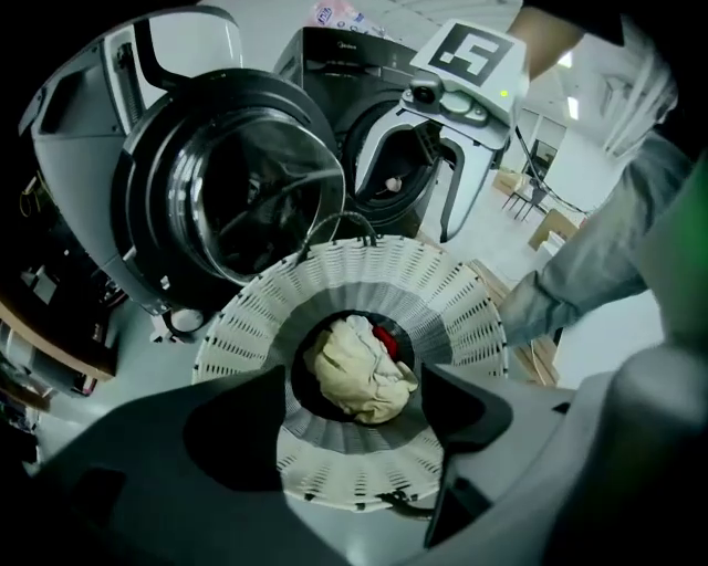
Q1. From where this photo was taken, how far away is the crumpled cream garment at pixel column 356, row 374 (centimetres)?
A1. 40.3 cm

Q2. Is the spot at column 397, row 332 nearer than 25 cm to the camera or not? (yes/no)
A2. no

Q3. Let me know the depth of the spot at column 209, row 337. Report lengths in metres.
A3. 0.173 m

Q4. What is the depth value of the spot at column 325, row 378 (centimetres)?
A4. 41.5 cm

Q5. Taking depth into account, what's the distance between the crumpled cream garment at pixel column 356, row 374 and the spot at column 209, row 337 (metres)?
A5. 0.344 m

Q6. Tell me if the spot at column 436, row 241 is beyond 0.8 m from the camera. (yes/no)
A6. yes

